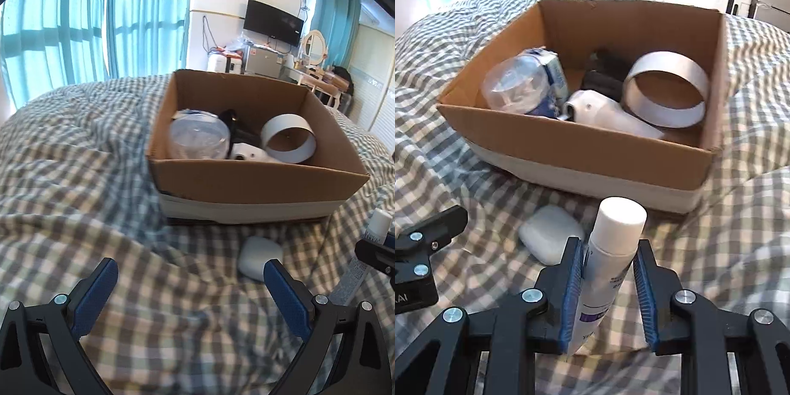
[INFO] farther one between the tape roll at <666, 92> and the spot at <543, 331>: The tape roll at <666, 92>.
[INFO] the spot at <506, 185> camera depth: 255 millimetres.
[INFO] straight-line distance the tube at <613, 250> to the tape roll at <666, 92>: 244 millimetres.
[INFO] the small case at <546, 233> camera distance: 221 millimetres.
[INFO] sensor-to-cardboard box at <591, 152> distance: 162 millimetres.
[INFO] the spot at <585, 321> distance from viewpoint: 127 millimetres.
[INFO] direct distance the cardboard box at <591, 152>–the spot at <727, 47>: 137 millimetres.
